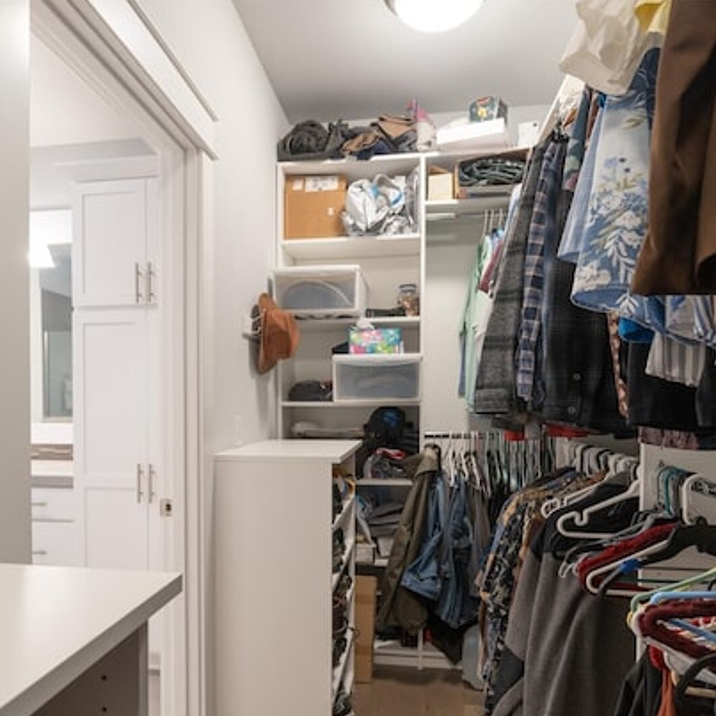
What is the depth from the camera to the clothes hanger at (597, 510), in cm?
123.3
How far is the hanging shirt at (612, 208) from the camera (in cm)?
67.8
